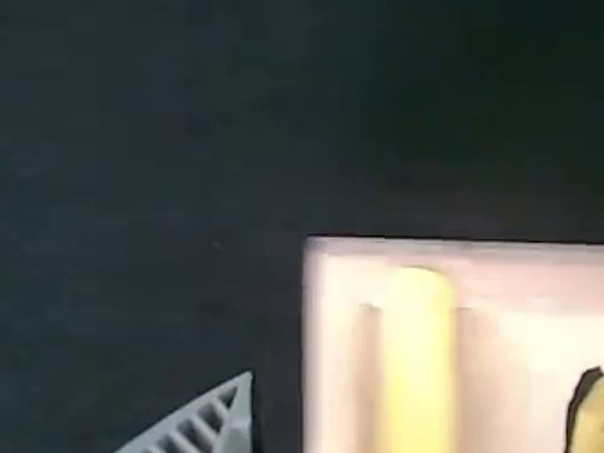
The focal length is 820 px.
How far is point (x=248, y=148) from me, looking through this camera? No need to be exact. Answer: About 141 millimeters.
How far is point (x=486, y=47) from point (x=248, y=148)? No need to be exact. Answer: 43 millimeters or so.
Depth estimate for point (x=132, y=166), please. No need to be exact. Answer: Somewhere near 143 millimeters.
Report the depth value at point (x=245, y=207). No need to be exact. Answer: It's roughly 146 millimeters from the lens.
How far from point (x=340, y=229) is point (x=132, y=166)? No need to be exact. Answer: It comes to 38 millimeters.
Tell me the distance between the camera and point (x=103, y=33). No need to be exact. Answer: Point (x=103, y=33) sits about 134 millimeters away.
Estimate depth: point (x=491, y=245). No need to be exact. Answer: Roughly 149 millimeters from the viewpoint.
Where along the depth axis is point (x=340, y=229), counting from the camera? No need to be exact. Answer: Point (x=340, y=229) sits about 148 millimeters away.
